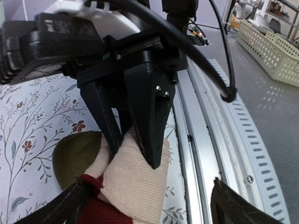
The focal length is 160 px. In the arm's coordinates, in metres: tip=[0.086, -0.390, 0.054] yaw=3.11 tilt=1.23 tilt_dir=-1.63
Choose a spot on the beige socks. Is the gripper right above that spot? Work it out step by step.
Beige socks: pixel (133, 184)
Going straight down, the gripper lands at: (147, 192)
Offset right in the picture ≈ -0.010 m
Offset up in the picture ≈ 0.005 m
Picture right, in the arm's axes = (cos(yaw), sin(yaw)) = (cos(3.11), sin(3.11)) = (-1.000, 0.032)
Picture up, in the arm's axes = (-sin(yaw), cos(yaw)) = (-0.032, -1.000)
Move = offset right × picture right + offset up × picture up = -0.010 × (-1.000, 0.032) + 0.005 × (-0.032, -1.000) = (0.010, -0.005) m
Goal = tip + move = (0.086, -0.390) + (0.010, -0.005) = (0.096, -0.395) m
Length of the move = √(0.010² + (-0.005)²) = 0.011 m
Lined up (within 0.02 m)? 0.011 < 0.02, so yes
